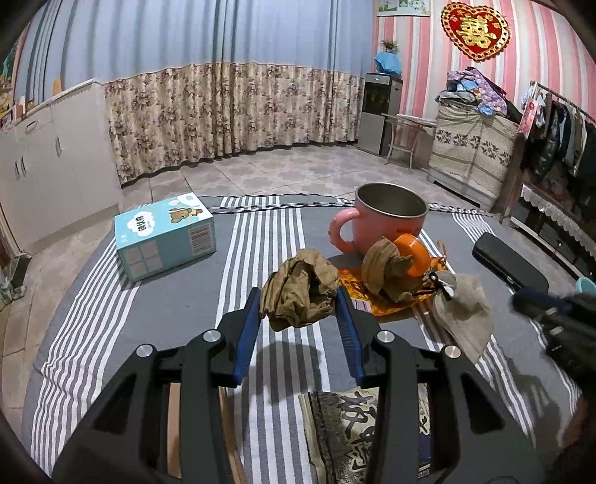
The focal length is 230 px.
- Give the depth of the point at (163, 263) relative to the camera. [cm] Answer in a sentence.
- The photo places the point at (163, 263) at a depth of 21cm.
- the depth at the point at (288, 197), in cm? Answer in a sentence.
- The distance from the camera to the point at (288, 197) is 35cm.
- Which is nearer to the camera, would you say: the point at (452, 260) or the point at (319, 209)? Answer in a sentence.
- When the point at (452, 260) and the point at (319, 209) are compared by distance to the camera, the closer is the point at (452, 260).
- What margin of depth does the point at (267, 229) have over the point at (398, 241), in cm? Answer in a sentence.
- Subtracting the depth of the point at (398, 241) from that of the point at (267, 229) gives 10cm.
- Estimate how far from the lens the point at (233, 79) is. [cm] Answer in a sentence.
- The camera is separated from the point at (233, 79) by 168cm.
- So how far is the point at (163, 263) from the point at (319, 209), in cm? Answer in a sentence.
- The actual distance between the point at (163, 263) and the point at (319, 209) is close to 21cm.
